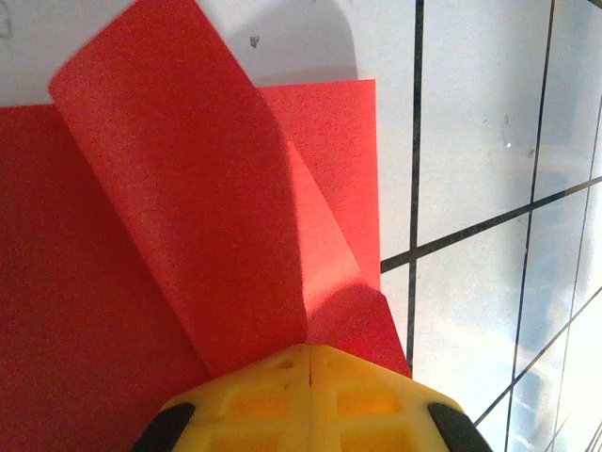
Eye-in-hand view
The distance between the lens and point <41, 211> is 5.4 centimetres.
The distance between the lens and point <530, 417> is 23.8 centimetres.
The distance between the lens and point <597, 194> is 26.0 centimetres.
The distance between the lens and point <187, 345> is 7.3 centimetres.
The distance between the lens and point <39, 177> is 5.3 centimetres.
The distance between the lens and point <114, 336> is 6.4 centimetres.
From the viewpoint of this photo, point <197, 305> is 6.9 centimetres away.
